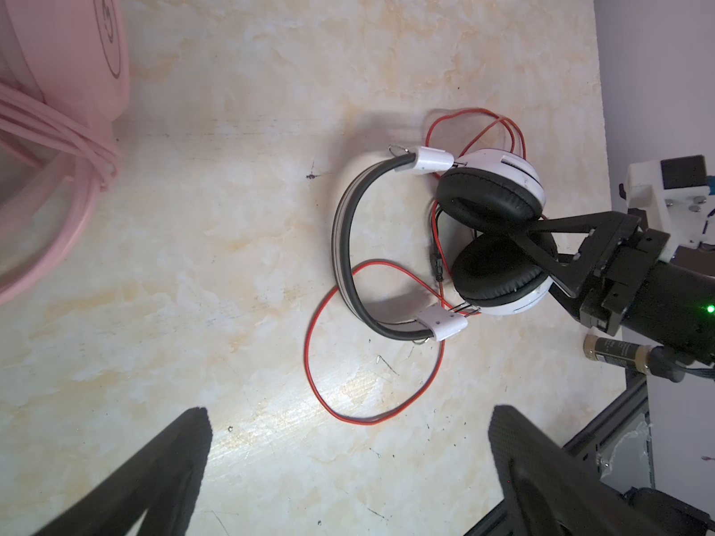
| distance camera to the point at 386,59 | 30.3 centimeters |
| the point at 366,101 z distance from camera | 29.3 centimeters |
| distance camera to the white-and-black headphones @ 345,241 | 25.0 centimeters |
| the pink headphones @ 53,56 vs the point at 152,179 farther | the point at 152,179 |
